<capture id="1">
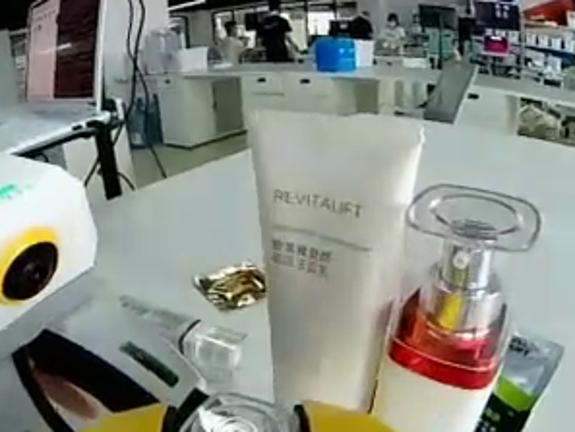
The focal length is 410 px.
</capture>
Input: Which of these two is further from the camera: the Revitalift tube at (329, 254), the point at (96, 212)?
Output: the point at (96, 212)
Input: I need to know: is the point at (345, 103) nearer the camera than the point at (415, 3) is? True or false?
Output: true
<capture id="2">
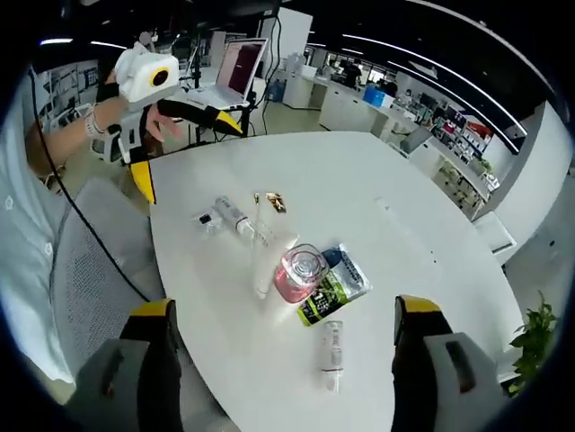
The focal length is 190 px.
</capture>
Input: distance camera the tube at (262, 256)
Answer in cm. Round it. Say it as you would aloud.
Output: twenty centimetres
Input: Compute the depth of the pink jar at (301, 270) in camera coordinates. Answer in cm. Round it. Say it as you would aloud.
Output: sixteen centimetres
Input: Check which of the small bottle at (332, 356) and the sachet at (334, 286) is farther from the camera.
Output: the sachet
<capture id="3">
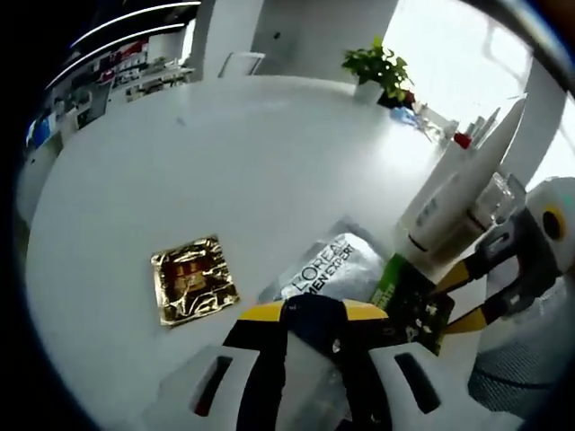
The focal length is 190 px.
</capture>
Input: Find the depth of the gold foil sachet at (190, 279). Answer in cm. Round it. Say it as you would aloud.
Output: twelve centimetres
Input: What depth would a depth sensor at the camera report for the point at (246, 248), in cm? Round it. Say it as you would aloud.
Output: fifteen centimetres
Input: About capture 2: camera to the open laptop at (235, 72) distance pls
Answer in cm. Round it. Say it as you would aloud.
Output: fifty-four centimetres
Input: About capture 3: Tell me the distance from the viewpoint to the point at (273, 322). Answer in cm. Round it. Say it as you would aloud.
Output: eight centimetres
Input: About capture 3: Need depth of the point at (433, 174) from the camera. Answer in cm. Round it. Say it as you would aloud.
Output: sixteen centimetres
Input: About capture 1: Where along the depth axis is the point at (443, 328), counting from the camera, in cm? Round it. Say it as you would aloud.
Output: eleven centimetres
